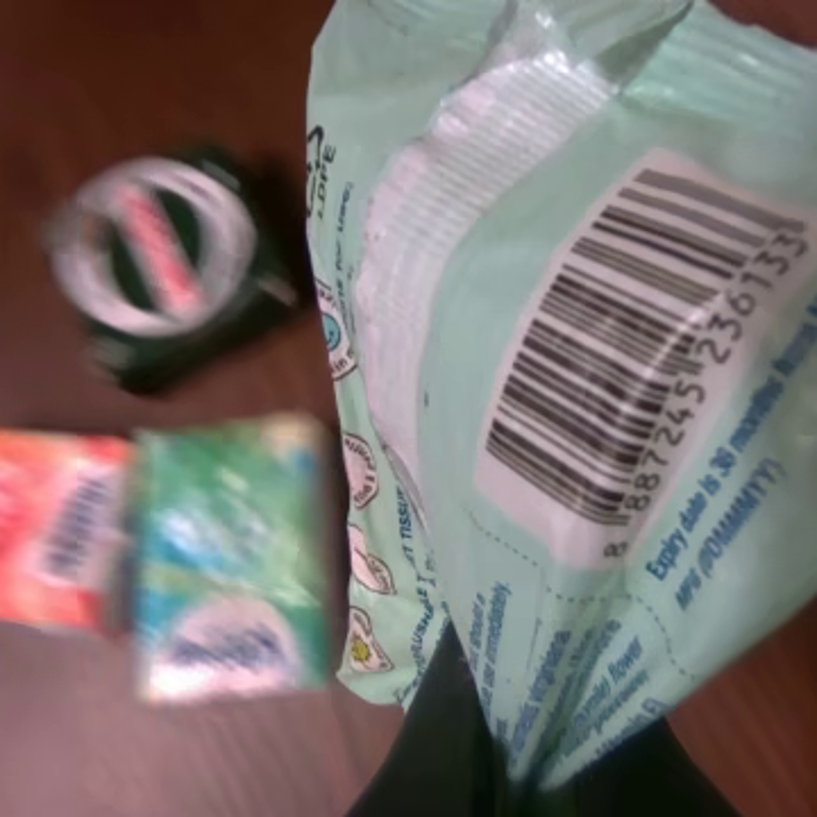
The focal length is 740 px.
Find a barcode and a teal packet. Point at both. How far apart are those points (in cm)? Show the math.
Barcode: pixel (616, 352), depth ~ 5.9 cm
Teal packet: pixel (228, 477), depth ~ 20.2 cm
Offset in the image plane ~ 8.8 cm
Depth offset = 20.2 - 5.9 = 14.3 cm
Total distance = sqrt(offset in the image plane**2 + depth offset**2) = sqrt(8.8**2 + 14.3**2) = 16.8 cm
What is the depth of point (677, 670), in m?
0.061
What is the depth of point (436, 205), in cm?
7.9
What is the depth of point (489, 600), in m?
0.069
